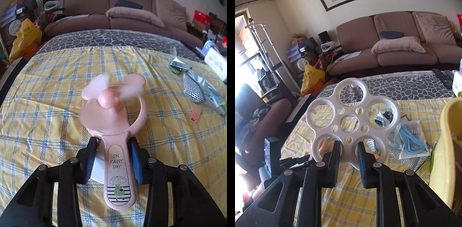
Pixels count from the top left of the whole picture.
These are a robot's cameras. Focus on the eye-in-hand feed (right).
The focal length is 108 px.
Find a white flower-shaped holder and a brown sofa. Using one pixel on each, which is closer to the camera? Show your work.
White flower-shaped holder: pixel (349, 109), depth ≈ 12.8 cm
Brown sofa: pixel (407, 59), depth ≈ 77.3 cm
Depths: 12.8 < 77.3
Closer: white flower-shaped holder
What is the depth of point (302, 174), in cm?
6.9
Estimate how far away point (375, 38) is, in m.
1.181
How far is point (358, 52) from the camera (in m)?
1.185
